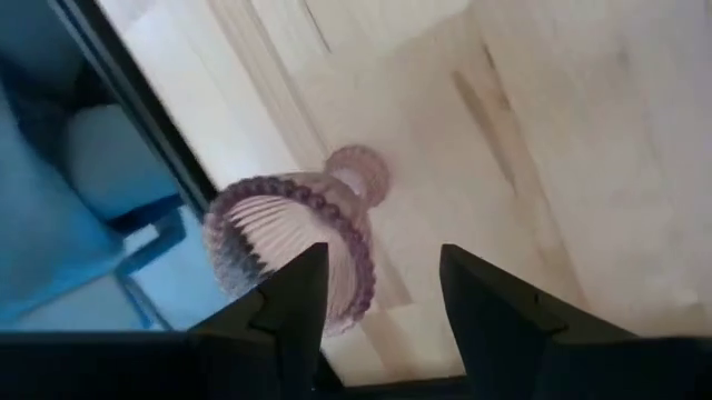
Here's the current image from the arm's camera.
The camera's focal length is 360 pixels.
### I need to center on the pink ribbed goblet holder at column 280, row 212. Shift left or right? Return JSON.
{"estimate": "left"}

### How far forward until the jaws are level with the pink ribbed goblet holder at column 280, row 212, in centimeters? Return JSON.
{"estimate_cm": 3.3}

